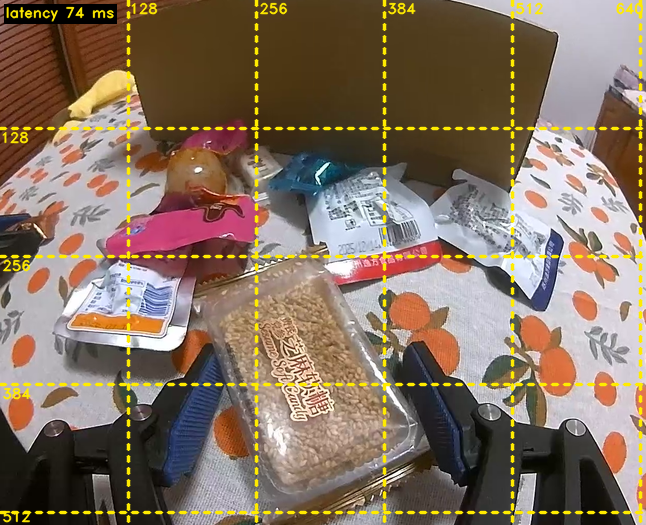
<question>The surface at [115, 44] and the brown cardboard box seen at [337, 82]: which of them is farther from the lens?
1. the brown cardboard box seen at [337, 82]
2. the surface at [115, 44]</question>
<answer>2</answer>
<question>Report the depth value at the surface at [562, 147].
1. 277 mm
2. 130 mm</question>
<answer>1</answer>
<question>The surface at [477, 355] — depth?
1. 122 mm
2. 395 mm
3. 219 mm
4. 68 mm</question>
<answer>1</answer>
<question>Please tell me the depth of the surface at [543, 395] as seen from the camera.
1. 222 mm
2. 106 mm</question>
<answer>2</answer>
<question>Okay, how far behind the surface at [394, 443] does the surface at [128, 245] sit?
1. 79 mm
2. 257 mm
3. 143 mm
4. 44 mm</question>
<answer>4</answer>
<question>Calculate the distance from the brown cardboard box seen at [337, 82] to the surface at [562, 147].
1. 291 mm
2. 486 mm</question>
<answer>1</answer>
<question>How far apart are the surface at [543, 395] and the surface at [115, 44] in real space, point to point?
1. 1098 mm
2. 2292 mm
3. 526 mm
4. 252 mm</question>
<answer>1</answer>
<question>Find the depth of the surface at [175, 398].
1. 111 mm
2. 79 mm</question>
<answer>2</answer>
